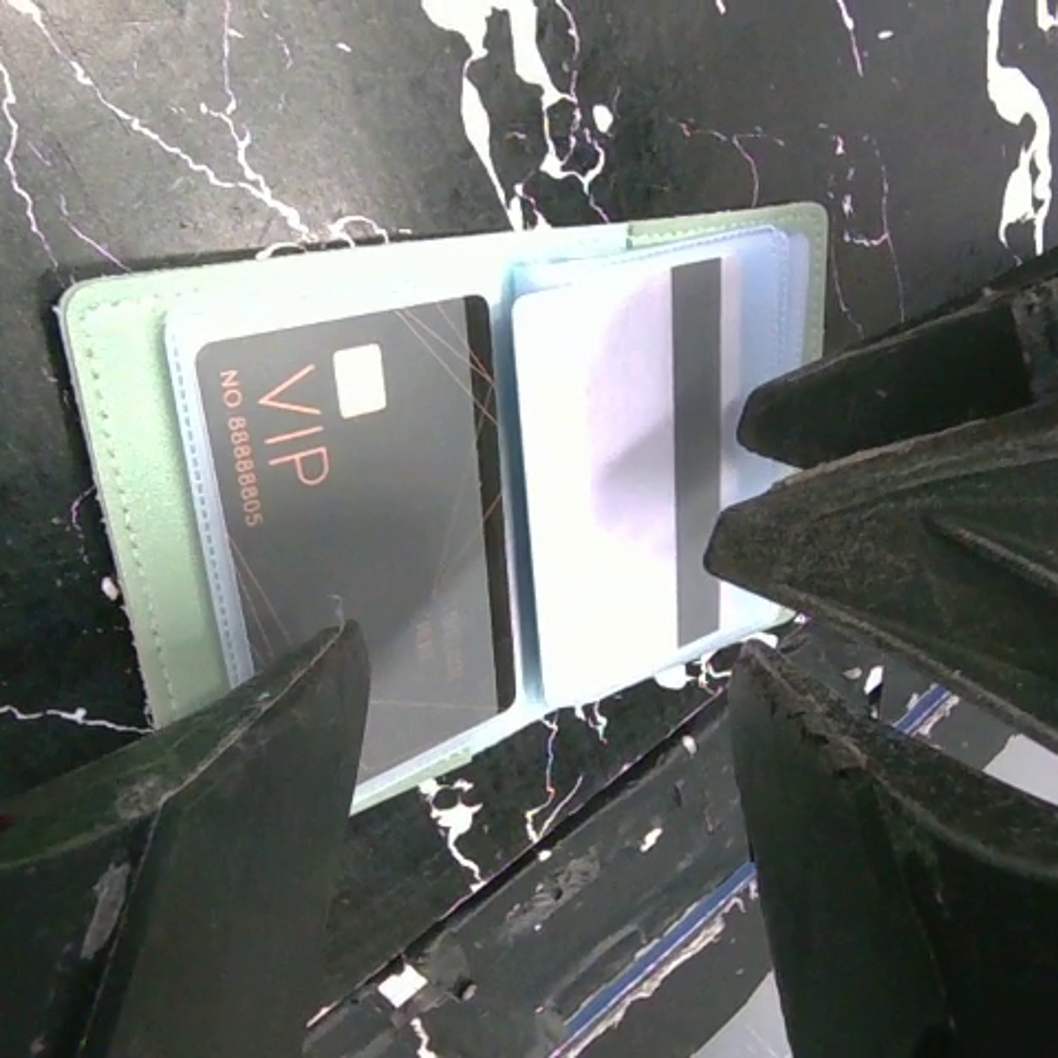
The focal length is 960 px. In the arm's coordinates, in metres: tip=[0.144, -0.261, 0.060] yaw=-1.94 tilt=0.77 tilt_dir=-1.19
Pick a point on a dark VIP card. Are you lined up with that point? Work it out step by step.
Dark VIP card: at (349, 402)
Going straight down, the gripper lands at: (428, 574)
Error right in the image ≈ -0.012 m
Error up in the image ≈ 0.034 m
Image right, in the arm's axes = (cos(yaw), sin(yaw)) = (cos(-1.94), sin(-1.94)) = (-0.361, -0.933)
Image up, in the arm's axes = (-sin(yaw), cos(yaw)) = (0.933, -0.361)
Move = error right * image right + error up * image up = -0.012 * (-0.361, -0.933) + 0.034 * (0.933, -0.361) = (0.036, -0.001) m
New position = tip + move = (0.144, -0.261) + (0.036, -0.001) = (0.180, -0.262) m
Distance to move = sqrt(0.036^2 + (-0.001)^2) = 0.036 m
Lined up (within 0.02 m)? 0.036 >= 0.02, so no
